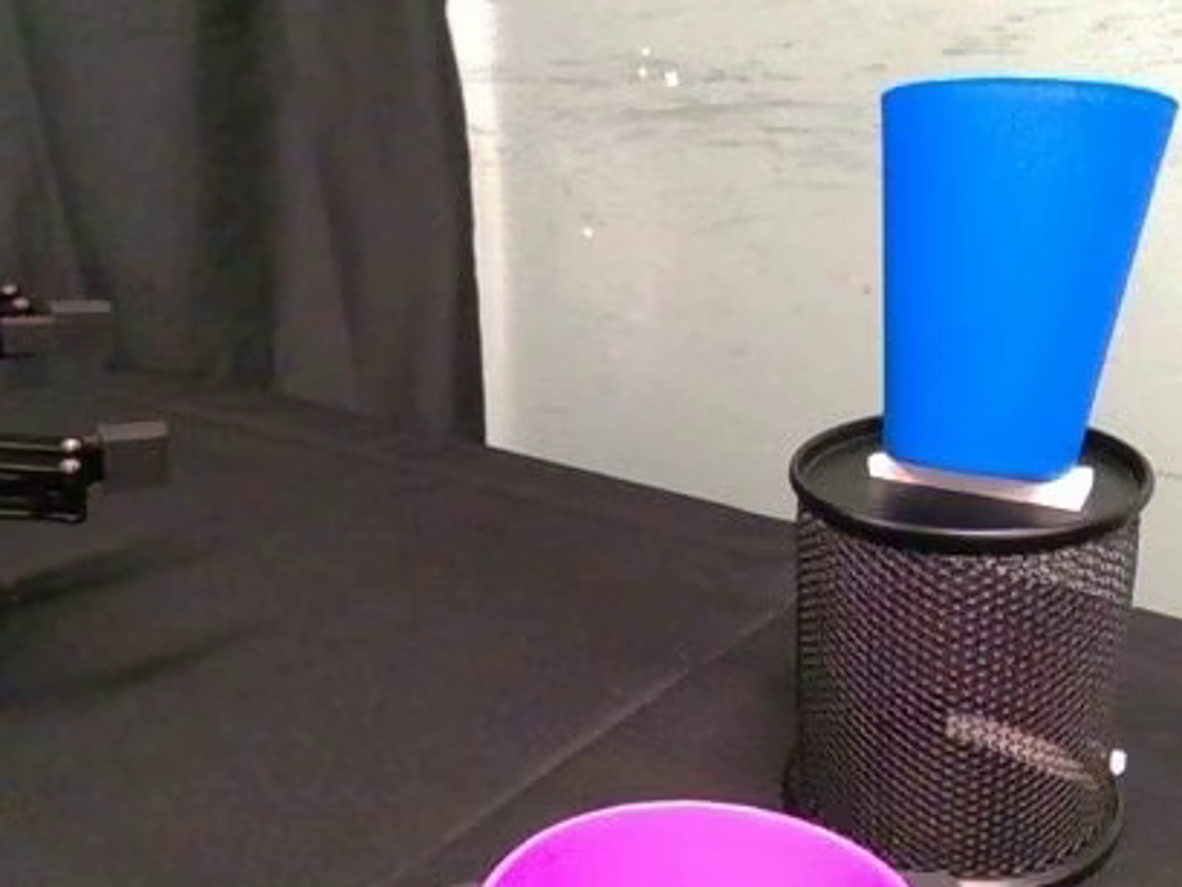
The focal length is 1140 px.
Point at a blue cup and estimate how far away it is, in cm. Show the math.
Location: (1018, 180)
Opposite edges: (1028, 79), (1028, 478)
Size in the image = 478 - 79 = 399 px
Actual size ~ 8.3 cm
Depth = focal length * actual size / size in the image = 1140 * 8.3 / 399 = 23.7 cm
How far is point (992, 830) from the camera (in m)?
0.270
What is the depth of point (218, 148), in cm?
82.4
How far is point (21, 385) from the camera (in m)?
0.784
